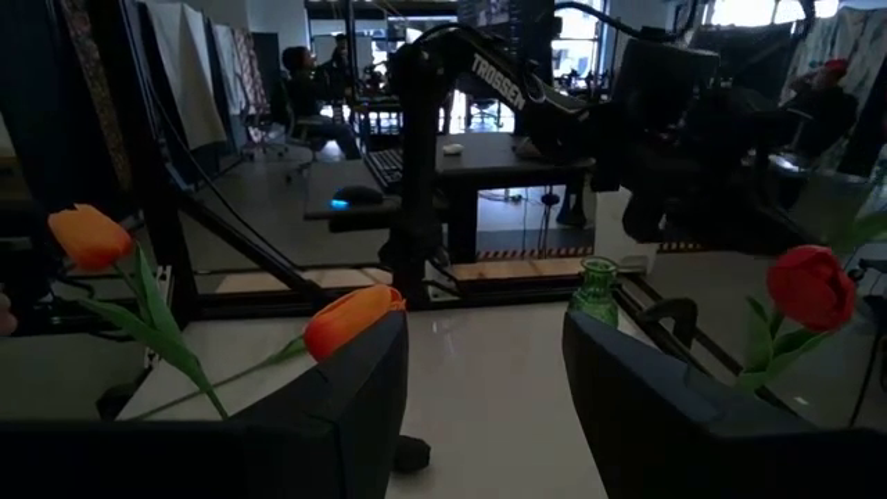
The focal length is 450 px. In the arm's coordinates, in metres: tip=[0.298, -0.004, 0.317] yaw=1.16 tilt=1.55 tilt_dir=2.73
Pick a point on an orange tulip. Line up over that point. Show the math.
Orange tulip: at (93, 240)
Going straight down, the gripper lands: below the picture
Error right in the picture ≈ -0.238 m
Error up in the picture ≈ 0.173 m
Picture right, in the arm's axes = (cos(yaw), sin(yaw)) = (cos(1.16), sin(1.16)) = (0.399, 0.917)
Picture up, in the arm's axes = (-sin(yaw), cos(yaw)) = (-0.917, 0.399)
Move = error right · picture right + error up · picture up = -0.238 · (0.399, 0.917) + 0.173 · (-0.917, 0.399) = (-0.254, -0.149) m
Goal = tip + move = (0.298, -0.004) + (-0.254, -0.149) = (0.044, -0.153) m
Length of the move = √((-0.254)² + (-0.149)²) = 0.294 m
Lined up already (within 0.02 m)? 0.294 ≥ 0.02, so no
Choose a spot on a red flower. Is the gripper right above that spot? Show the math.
Red flower: at (811, 289)
Going straight down, the gripper lands: below the picture
Error right in the picture ≈ 0.159 m
Error up in the picture ≈ 0.092 m
Picture right, in the arm's axes = (cos(yaw), sin(yaw)) = (cos(1.16), sin(1.16)) = (0.399, 0.917)
Picture up, in the arm's axes = (-sin(yaw), cos(yaw)) = (-0.917, 0.399)
Move = error right · picture right + error up · picture up = 0.159 · (0.399, 0.917) + 0.092 · (-0.917, 0.399) = (-0.021, 0.183) m
Goal = tip + move = (0.298, -0.004) + (-0.021, 0.183) = (0.277, 0.179) m
Length of the move = √((-0.021)² + 0.183²) = 0.184 m
Lined up (within 0.02 m)? 0.184 ≥ 0.02, so no
